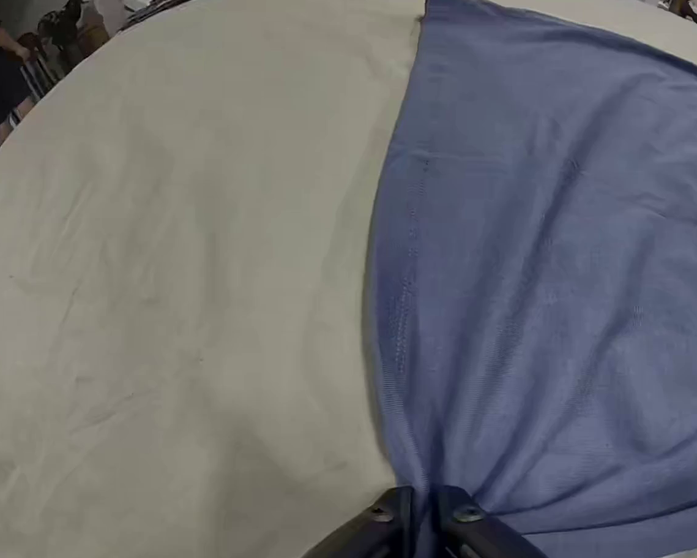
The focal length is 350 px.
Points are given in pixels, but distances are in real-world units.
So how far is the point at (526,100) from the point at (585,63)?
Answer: ~0.113 meters
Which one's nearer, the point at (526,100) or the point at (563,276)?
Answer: the point at (563,276)
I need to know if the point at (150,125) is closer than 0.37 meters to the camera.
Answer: yes
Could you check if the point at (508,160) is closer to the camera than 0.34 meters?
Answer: yes
